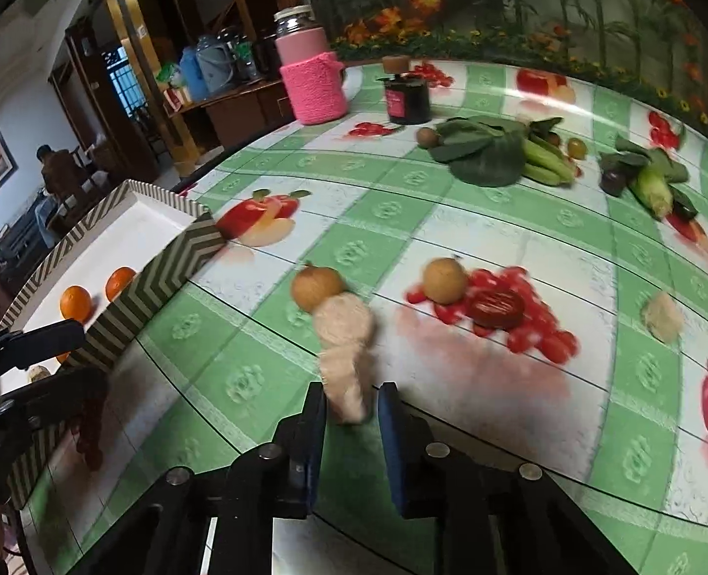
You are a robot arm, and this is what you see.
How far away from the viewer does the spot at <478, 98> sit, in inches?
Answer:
14.4 in
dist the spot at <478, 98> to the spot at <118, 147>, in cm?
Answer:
373.0 cm
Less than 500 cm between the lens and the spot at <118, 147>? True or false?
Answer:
True
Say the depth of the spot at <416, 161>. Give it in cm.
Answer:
26.3 cm
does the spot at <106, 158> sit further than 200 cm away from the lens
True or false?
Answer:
True
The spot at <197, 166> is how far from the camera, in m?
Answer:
1.686 m
